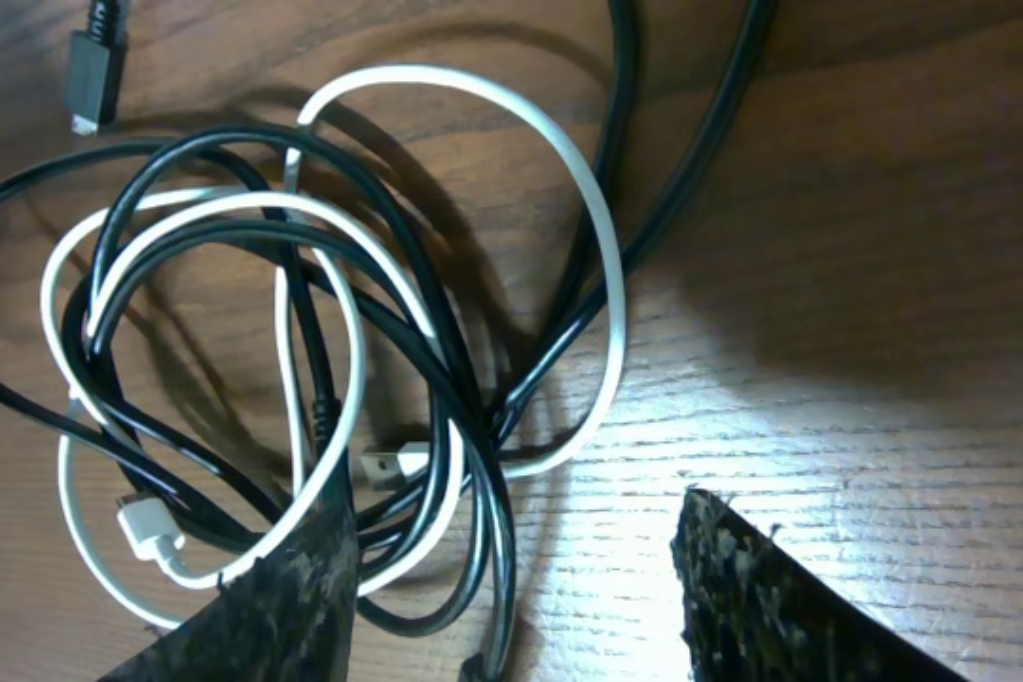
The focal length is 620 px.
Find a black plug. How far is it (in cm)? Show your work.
Position in the image: (97, 44)
Edge pixels: (69, 65), (121, 70)
Size in pixels = √((121 - 69)² + (70 - 65)²) = 52 px
Actual size ≈ 1.4 cm
Distance from the camera = focal length · actual size / size in pixels = 620 · 1.4 / 52 = 16.7 cm
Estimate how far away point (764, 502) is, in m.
0.121
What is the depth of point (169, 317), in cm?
17.6
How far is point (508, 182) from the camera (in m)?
0.127
